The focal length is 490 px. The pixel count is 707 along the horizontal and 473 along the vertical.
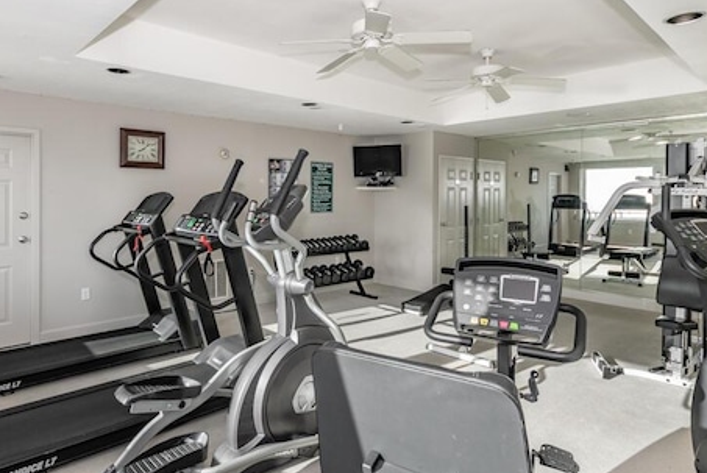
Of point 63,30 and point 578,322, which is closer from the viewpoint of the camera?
point 578,322

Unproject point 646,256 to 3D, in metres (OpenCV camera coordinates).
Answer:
(3.84, 0.26, 6.79)

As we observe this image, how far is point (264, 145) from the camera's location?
6089 millimetres

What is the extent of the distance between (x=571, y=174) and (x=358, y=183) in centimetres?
300

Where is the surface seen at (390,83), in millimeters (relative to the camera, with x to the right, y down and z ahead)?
(406, -1721, 5507)

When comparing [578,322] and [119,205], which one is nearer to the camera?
[578,322]

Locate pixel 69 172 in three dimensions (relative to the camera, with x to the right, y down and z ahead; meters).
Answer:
(-2.76, -0.62, 4.50)

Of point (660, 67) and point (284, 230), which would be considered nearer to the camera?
point (284, 230)

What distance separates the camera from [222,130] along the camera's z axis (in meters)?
5.65

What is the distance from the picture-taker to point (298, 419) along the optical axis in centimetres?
248

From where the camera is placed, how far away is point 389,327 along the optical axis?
521cm

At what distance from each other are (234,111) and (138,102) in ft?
3.27

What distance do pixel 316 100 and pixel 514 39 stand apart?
5.96 feet

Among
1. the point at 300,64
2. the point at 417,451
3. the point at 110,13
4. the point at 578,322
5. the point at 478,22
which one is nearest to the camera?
the point at 417,451

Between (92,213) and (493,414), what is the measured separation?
15.9 ft

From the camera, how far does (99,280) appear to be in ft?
15.6

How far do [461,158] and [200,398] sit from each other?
595cm

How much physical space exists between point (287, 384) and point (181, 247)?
3.16 meters

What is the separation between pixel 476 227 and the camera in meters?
7.63

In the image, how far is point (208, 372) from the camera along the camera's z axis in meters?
2.91

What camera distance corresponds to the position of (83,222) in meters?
4.63

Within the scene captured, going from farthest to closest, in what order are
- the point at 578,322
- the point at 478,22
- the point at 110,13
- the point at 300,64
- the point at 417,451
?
1. the point at 300,64
2. the point at 478,22
3. the point at 110,13
4. the point at 578,322
5. the point at 417,451

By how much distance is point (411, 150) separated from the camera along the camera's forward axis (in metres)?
7.09
